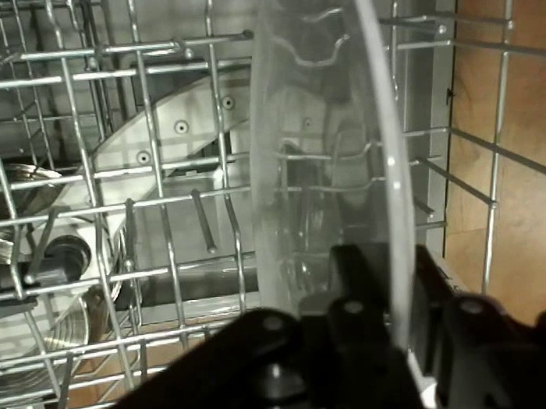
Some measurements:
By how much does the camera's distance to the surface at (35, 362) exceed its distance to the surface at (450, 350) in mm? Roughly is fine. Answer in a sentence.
The gap is 229 mm.

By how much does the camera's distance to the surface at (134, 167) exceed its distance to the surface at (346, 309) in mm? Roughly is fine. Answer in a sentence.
The gap is 227 mm.

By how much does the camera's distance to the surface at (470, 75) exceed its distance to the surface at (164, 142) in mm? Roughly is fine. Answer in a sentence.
The gap is 641 mm.

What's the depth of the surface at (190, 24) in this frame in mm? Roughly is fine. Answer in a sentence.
I'd say 681 mm.

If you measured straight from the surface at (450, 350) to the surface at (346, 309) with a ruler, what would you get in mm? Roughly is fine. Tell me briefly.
Roughly 25 mm in a straight line.

